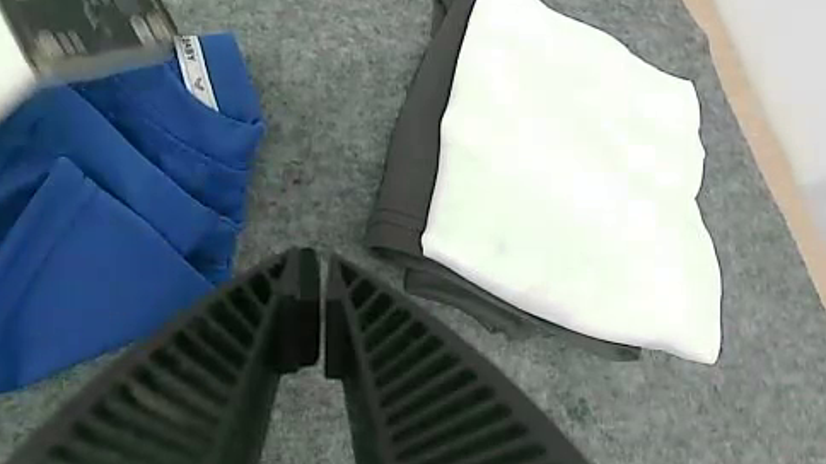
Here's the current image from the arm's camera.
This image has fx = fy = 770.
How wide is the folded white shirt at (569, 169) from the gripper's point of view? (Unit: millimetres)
137 mm
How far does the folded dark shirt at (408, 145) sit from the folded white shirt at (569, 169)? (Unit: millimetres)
80 mm
